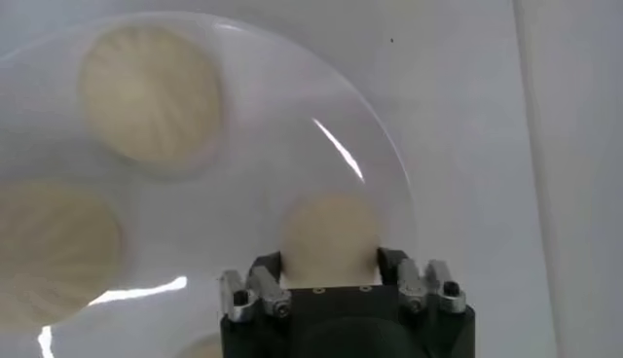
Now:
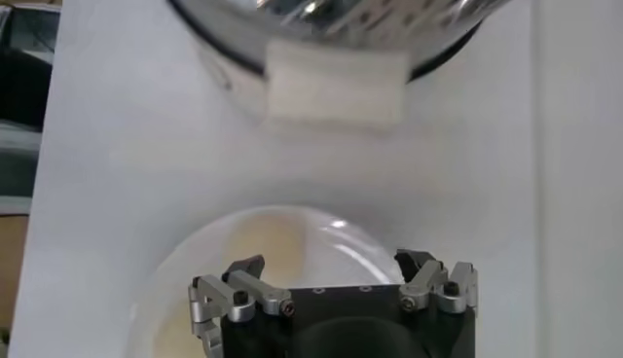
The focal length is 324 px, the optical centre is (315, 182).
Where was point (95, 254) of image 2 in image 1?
out of view
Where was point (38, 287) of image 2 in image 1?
out of view
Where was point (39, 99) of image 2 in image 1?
out of view
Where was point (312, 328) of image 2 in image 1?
on the gripper
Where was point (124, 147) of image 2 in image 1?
out of view
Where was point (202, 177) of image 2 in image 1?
out of view
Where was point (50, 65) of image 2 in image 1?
out of view
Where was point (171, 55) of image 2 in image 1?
out of view
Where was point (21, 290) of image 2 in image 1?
out of view
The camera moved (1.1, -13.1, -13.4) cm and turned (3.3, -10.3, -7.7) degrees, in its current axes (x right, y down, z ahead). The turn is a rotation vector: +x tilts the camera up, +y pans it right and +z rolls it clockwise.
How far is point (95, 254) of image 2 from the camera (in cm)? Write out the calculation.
In image 1: out of view, so can't triangulate
Depth by eye ≈ 34.1 cm
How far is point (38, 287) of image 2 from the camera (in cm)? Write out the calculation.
In image 1: out of view, so can't triangulate
Depth by eye ≈ 33.0 cm
